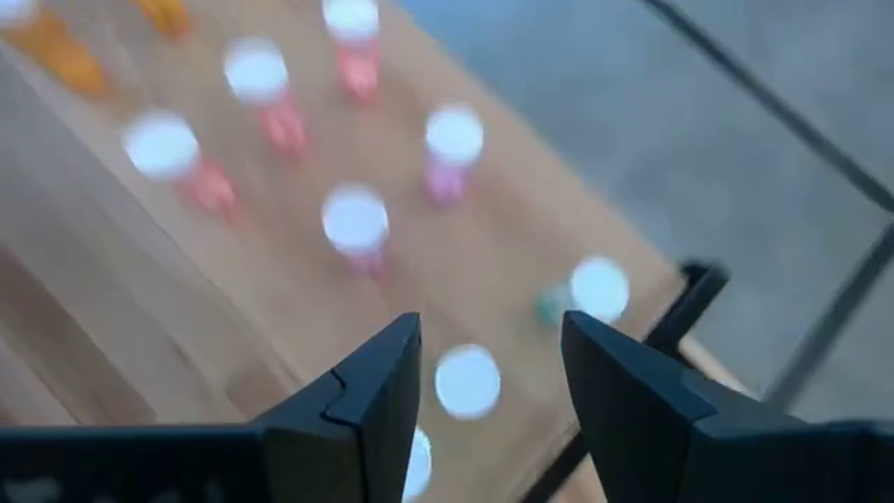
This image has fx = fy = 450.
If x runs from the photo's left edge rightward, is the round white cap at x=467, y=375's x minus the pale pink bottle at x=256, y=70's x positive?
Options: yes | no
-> yes
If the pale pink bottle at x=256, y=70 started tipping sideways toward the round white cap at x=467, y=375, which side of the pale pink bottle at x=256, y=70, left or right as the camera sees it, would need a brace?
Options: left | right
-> right
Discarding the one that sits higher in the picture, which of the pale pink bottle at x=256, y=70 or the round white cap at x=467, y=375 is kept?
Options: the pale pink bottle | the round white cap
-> the round white cap
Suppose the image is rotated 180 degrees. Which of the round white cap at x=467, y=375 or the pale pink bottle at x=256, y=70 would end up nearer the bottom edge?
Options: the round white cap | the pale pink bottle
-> the pale pink bottle
